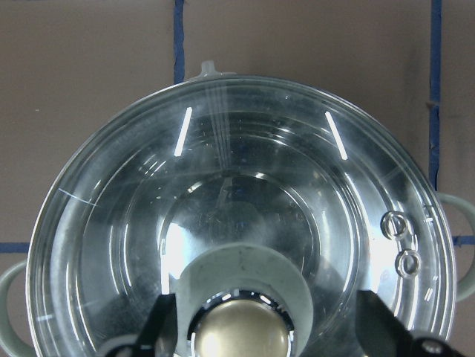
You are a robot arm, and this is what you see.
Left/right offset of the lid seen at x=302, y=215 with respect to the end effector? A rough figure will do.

right by 4 cm

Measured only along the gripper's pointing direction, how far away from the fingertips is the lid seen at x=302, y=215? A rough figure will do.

13 cm

